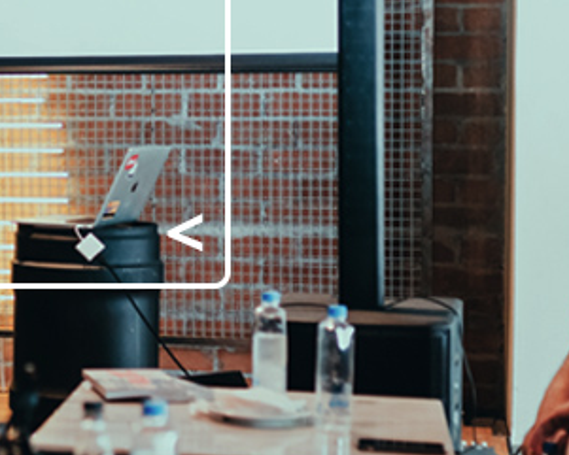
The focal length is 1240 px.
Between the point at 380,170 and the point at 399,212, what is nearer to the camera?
the point at 380,170

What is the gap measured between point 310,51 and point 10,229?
3.89 feet

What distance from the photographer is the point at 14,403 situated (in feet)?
4.74

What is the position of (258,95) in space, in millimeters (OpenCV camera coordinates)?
(-86, -426, 4042)

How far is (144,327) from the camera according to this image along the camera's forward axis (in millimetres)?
3576

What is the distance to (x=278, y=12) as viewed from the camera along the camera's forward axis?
13.3ft

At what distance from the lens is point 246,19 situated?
4083mm

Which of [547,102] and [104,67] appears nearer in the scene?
[547,102]

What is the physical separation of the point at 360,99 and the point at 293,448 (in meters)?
1.38

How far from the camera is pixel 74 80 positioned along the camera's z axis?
4.17m

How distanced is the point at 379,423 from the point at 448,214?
190 cm

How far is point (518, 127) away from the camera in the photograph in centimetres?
345

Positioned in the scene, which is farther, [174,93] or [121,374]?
[174,93]

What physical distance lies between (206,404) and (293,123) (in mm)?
1985

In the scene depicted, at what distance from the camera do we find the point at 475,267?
3959mm

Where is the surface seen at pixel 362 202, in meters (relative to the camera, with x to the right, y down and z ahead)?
(0.20, -0.06, 3.15)

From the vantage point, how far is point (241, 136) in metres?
4.06

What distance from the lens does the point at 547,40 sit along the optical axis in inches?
135

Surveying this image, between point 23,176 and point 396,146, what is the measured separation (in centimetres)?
127

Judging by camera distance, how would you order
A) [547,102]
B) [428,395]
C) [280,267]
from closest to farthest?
[428,395] < [547,102] < [280,267]

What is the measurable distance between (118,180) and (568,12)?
1.32 metres

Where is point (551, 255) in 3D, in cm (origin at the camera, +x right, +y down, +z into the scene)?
(74, 8, 346)

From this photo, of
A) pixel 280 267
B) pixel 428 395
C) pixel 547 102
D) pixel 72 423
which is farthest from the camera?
pixel 280 267
